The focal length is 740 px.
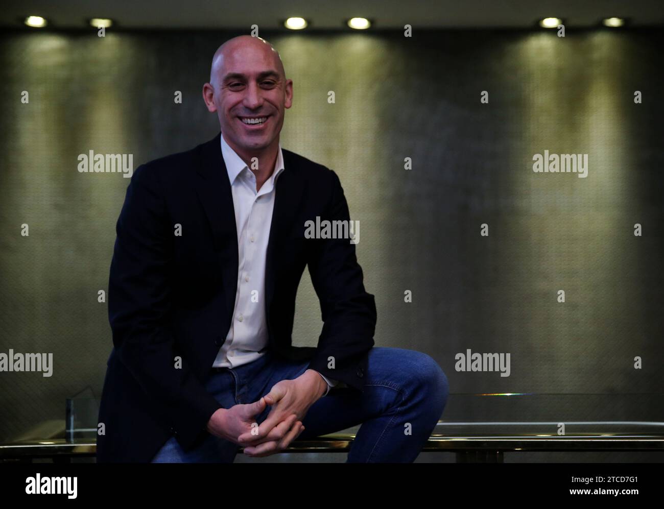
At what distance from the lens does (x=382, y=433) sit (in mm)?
1466

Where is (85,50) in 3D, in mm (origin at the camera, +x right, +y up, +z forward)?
(-1146, 950, 3457)

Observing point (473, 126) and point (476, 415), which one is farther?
point (473, 126)

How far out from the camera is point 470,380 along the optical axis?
3.59 meters

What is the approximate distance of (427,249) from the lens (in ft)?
11.5

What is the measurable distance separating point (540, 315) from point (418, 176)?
2.88 ft

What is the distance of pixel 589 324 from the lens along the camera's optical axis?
354cm

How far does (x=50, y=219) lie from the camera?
3.50 metres

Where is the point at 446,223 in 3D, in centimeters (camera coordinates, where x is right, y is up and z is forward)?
(54, 14, 351)

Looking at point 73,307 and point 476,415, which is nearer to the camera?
point 476,415

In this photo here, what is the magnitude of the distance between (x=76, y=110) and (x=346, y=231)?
2279 mm

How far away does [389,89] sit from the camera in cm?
351

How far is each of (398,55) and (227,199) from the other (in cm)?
217

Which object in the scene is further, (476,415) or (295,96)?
(295,96)

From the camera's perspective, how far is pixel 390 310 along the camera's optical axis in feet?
11.5

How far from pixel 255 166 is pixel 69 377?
2258 mm

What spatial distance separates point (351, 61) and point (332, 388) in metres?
2.35

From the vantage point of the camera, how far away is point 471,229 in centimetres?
351

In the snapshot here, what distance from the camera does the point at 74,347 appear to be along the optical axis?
350cm

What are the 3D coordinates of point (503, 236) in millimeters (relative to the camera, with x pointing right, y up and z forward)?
(813, 87, 3518)

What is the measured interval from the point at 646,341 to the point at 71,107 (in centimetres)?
293
